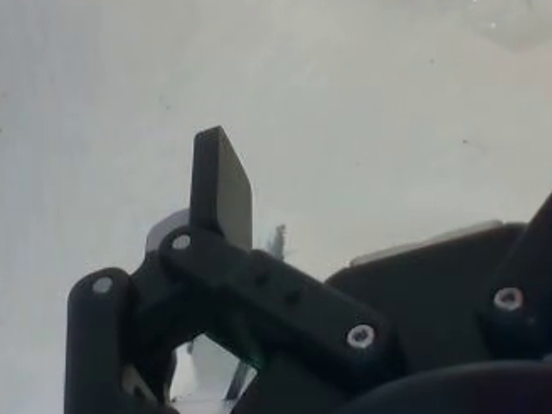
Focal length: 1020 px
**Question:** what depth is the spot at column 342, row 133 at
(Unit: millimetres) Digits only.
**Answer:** 480

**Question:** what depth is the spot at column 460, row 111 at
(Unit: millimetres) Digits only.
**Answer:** 483

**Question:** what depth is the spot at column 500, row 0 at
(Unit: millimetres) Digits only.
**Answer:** 361

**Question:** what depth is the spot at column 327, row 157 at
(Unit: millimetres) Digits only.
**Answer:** 489

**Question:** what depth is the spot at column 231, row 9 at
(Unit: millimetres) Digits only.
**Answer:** 416

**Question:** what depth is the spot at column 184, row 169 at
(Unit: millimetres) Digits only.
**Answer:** 477

